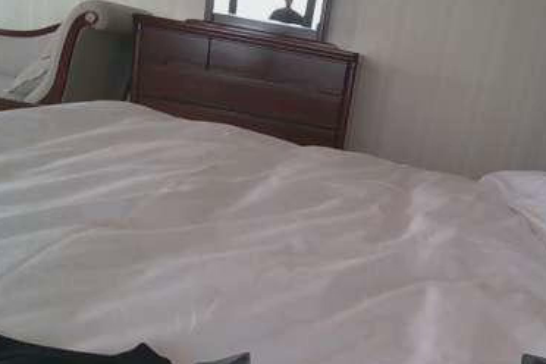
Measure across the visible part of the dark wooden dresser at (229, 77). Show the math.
Physical size ≈ 113.2 cm
Edge pixels: (135, 61), (352, 100)
Size in the image = sqrt((352 - 135)^2 + (100 - 61)^2) = 220 px
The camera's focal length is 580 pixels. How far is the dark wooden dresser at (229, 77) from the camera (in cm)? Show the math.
Distance from the camera = focal length * physical size / size in the image = 580 * 113.2 / 220 = 298.4 cm
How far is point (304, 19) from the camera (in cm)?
327.2
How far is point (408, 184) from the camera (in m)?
1.276
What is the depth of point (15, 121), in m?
1.089
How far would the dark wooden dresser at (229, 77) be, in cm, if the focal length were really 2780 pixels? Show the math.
Distance from the camera = focal length * physical size / size in the image = 2780 * 113.2 / 220 = 1430.4 cm
